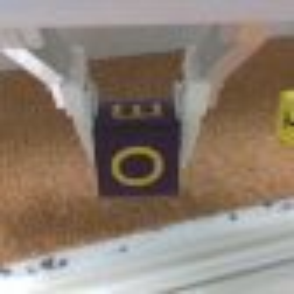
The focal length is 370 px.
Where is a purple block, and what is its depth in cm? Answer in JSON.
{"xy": [138, 145], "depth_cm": 15.8}
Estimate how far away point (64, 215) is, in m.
0.207
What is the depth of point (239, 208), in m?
0.207
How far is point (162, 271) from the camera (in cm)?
18.8
